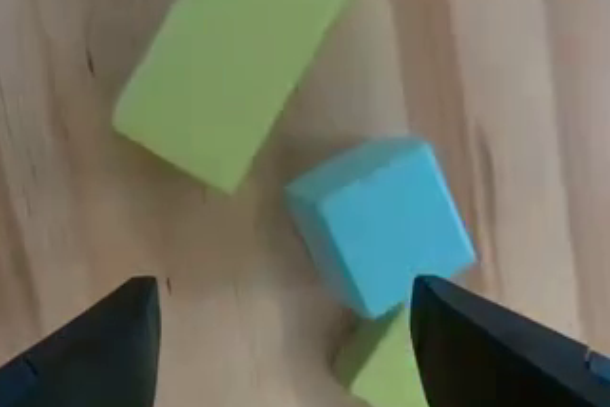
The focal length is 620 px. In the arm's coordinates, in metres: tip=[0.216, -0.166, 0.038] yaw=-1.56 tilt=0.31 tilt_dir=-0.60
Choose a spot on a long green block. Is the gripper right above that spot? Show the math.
Long green block: pixel (242, 27)
Going straight down, the gripper lands at: (239, 247)
Offset right in the picture ≈ -0.006 m
Offset up in the picture ≈ 0.050 m
Picture right, in the arm's axes = (cos(yaw), sin(yaw)) = (cos(-1.56), sin(-1.56)) = (0.011, -1.000)
Picture up, in the arm's axes = (-sin(yaw), cos(yaw)) = (1.000, 0.011)
Move = offset right × picture right + offset up × picture up = -0.006 × (0.011, -1.000) + 0.050 × (1.000, 0.011) = (0.050, 0.007) m
Target = tip + move = (0.216, -0.166) + (0.050, 0.007) = (0.266, -0.159) m
Length of the move = √(0.050² + 0.007²) = 0.050 m
Lined up (within 0.02 m)? 0.050 ≥ 0.02, so no
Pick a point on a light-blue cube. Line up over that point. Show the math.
Light-blue cube: pixel (379, 225)
Going straight down, the gripper lands at: (239, 247)
Offset right in the picture ≈ 0.024 m
Offset up in the picture ≈ 0.010 m
Picture right, in the arm's axes = (cos(yaw), sin(yaw)) = (cos(-1.56), sin(-1.56)) = (0.011, -1.000)
Picture up, in the arm's axes = (-sin(yaw), cos(yaw)) = (1.000, 0.011)
Move = offset right × picture right + offset up × picture up = 0.024 × (0.011, -1.000) + 0.010 × (1.000, 0.011) = (0.010, -0.024) m
Target = tip + move = (0.216, -0.166) + (0.010, -0.024) = (0.226, -0.190) m
Length of the move = √(0.010² + (-0.024)²) = 0.026 m
Lined up before moving (within 0.02 m)? 0.026 ≥ 0.02, so no
